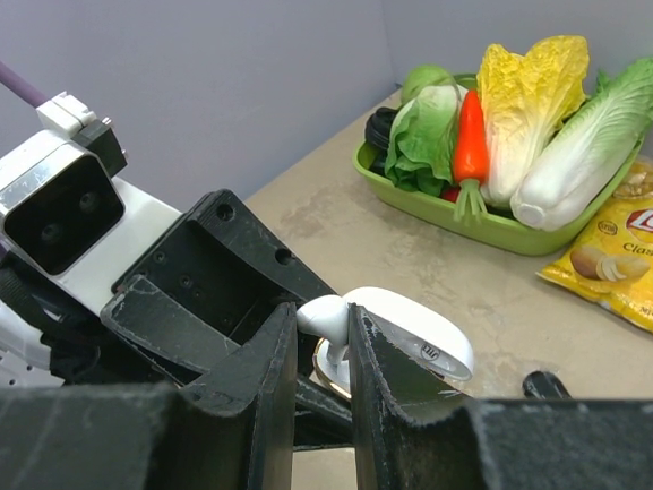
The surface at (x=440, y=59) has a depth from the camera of 0.843 meters.
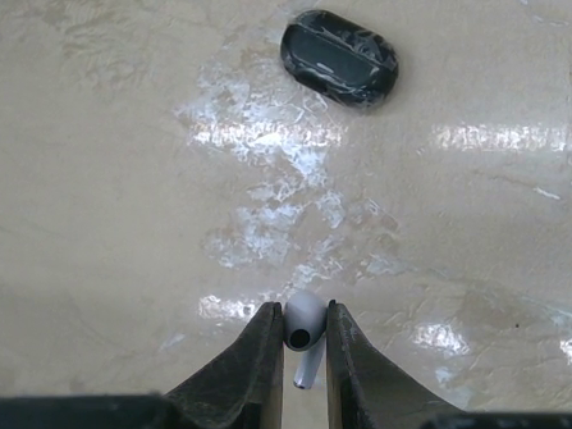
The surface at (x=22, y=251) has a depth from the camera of 0.381 meters.
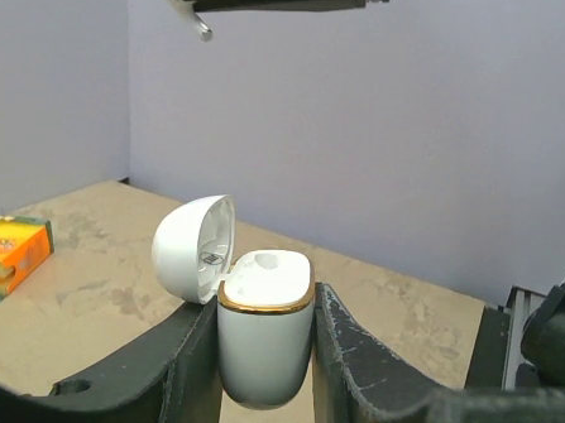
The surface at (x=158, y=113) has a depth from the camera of 0.921 meters.
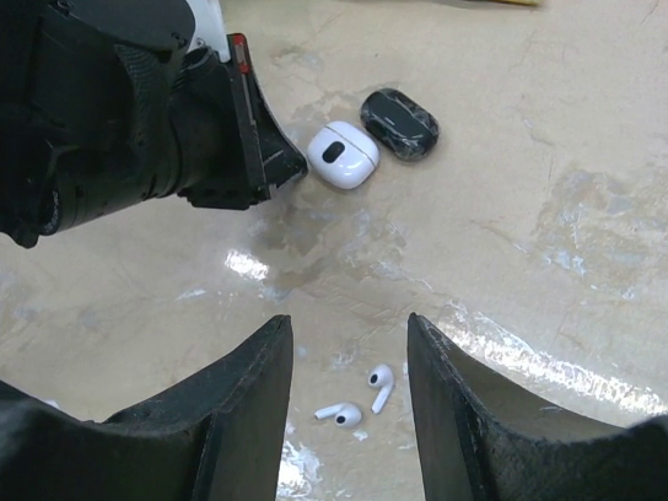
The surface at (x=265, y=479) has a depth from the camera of 0.104 meters.
